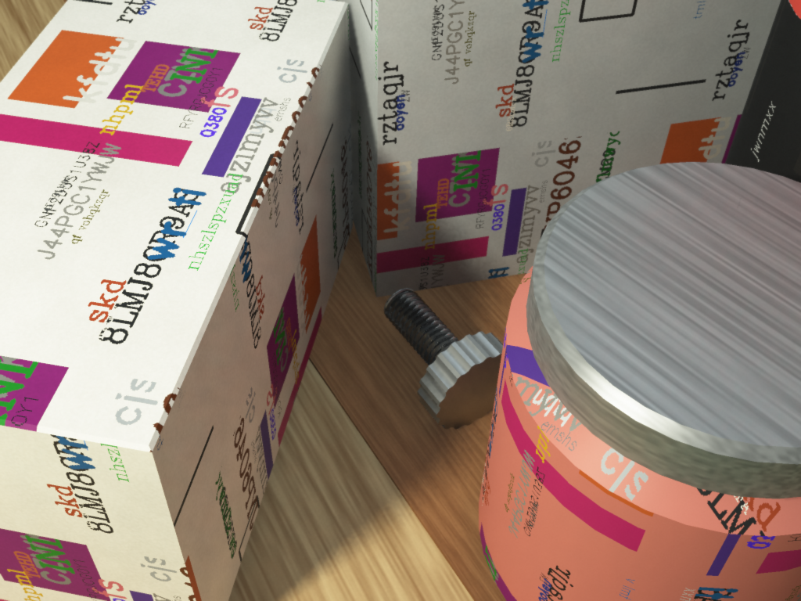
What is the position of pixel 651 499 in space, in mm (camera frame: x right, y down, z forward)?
(46, 36, 176)

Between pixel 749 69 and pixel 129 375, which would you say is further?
pixel 749 69

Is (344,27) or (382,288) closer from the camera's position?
(344,27)

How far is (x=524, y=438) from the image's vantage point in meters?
0.197

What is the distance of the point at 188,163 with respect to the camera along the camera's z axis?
224 mm

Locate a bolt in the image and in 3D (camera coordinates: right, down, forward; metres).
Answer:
[454, 365], at (0.015, 0.018, 0.263)

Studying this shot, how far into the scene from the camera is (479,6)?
245mm

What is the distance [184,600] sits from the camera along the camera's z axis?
21.5 cm

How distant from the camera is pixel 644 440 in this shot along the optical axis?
17.0 centimetres

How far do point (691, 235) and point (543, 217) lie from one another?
0.112 m

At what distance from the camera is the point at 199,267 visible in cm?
20.2

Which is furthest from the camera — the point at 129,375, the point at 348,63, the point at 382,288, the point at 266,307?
the point at 382,288

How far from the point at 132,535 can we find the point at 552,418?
8.8 centimetres

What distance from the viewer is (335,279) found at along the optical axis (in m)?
0.321

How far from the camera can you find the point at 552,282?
187 millimetres

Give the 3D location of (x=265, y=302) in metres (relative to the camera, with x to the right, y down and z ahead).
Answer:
(-0.033, 0.000, 0.234)

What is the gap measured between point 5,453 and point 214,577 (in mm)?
66

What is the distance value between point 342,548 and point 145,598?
57mm
